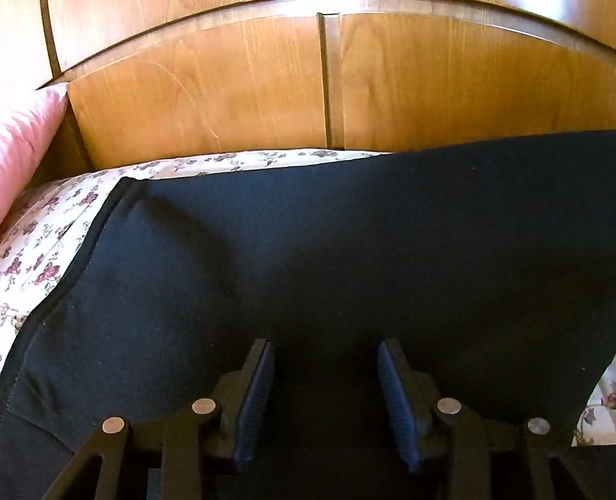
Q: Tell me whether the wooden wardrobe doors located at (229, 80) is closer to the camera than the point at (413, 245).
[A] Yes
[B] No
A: [B] No
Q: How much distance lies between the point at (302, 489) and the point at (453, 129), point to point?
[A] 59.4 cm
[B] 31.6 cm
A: [B] 31.6 cm
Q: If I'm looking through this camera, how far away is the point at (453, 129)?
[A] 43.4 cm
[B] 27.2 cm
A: [B] 27.2 cm
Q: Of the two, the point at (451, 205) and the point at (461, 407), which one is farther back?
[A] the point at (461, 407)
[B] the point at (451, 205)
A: [B] the point at (451, 205)
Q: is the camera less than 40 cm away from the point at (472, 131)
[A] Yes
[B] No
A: [A] Yes
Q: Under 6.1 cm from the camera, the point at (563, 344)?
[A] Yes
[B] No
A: [B] No
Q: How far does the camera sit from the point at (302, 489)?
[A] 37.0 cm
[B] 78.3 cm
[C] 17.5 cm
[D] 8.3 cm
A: [D] 8.3 cm
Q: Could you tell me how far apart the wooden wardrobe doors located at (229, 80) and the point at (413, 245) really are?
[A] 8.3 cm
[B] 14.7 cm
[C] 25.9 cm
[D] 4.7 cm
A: [C] 25.9 cm
